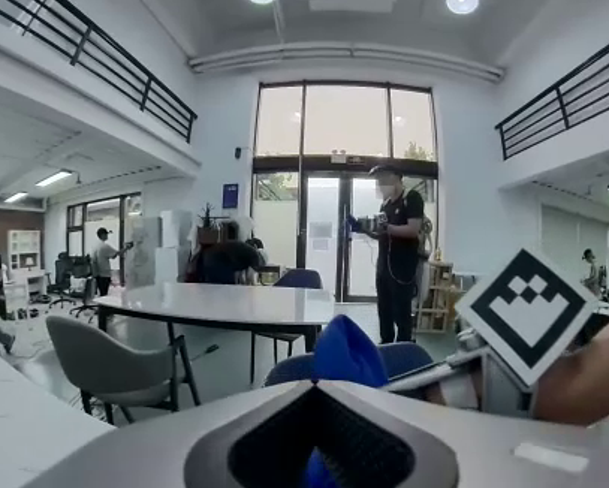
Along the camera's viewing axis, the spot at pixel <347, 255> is 4.137 meters out.
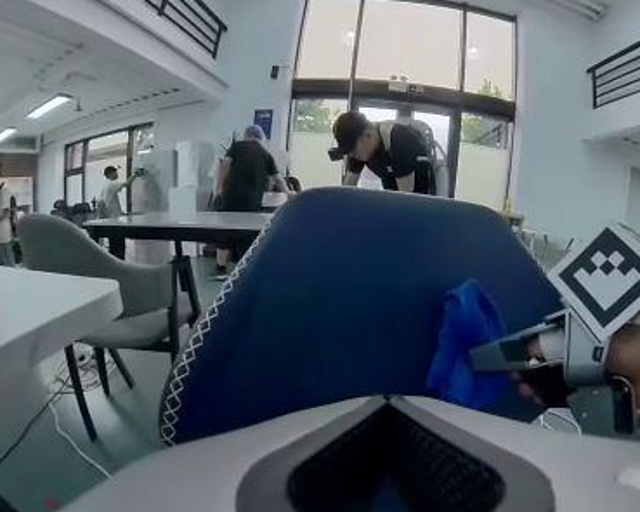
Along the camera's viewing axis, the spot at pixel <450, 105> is 3.402 meters out.
